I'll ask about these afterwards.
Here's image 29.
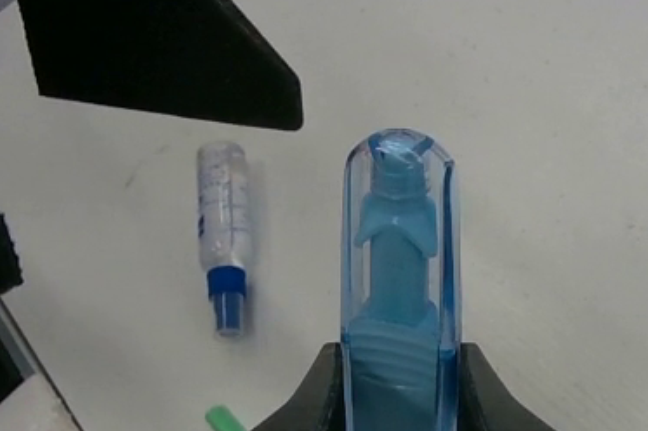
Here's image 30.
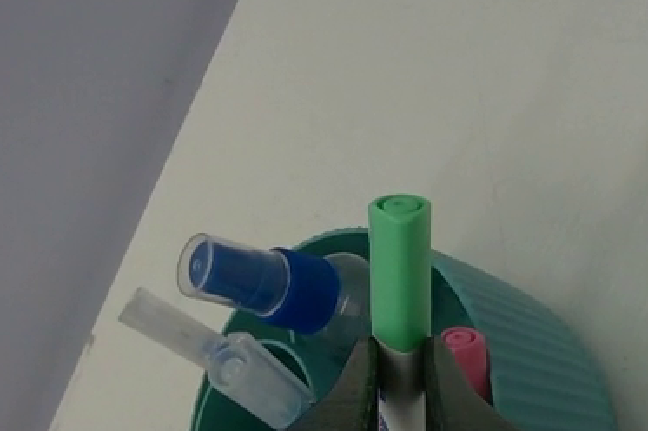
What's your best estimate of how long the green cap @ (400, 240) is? 3.3 cm
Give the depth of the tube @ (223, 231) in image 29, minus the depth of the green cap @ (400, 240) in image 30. 27.9 cm
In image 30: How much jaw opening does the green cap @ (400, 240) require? 1.2 cm
